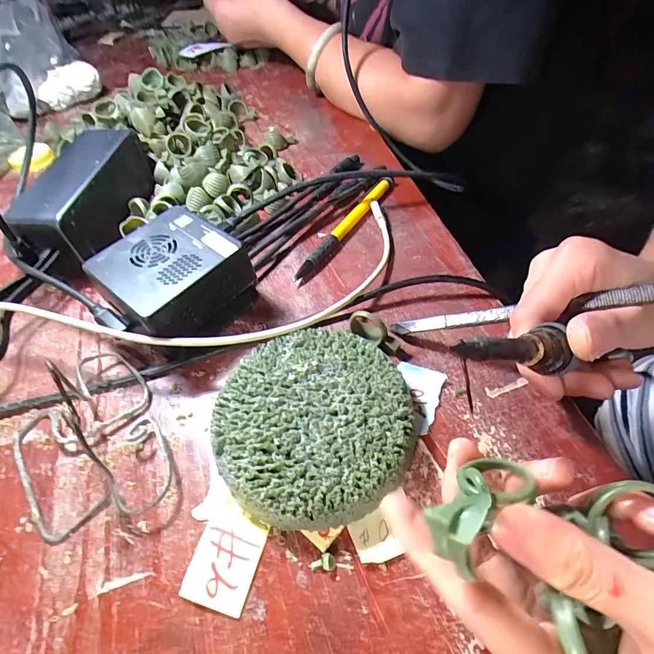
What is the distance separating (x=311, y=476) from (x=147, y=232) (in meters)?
0.189

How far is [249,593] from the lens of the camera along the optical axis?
181 mm

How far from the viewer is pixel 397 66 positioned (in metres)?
0.390

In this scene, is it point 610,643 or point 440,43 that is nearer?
point 610,643

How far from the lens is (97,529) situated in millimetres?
203

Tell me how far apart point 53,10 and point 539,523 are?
0.894 meters

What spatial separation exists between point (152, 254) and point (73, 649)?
0.656ft

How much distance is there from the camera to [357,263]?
0.303 m

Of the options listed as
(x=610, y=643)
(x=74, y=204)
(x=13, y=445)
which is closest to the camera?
(x=610, y=643)

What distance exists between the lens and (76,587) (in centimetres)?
18.8

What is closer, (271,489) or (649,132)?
(271,489)

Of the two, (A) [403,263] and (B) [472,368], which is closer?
(B) [472,368]

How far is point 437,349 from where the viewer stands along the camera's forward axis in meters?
0.252

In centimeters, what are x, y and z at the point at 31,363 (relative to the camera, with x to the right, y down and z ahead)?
(-19.7, 2.4, 27.2)

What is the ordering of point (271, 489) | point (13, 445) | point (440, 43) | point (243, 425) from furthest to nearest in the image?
point (440, 43)
point (13, 445)
point (243, 425)
point (271, 489)

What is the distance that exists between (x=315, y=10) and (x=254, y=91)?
0.882ft

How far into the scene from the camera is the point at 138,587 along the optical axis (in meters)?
0.186

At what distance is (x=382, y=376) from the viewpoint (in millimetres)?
216

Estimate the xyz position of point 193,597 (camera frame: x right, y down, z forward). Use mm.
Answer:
(-59, 119, 180)

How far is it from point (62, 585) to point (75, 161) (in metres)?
0.301

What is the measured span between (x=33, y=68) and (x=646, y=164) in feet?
5.449

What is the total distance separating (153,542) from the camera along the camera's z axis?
0.198 meters

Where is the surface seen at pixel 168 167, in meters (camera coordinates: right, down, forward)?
(-0.144, -0.145, 0.370)
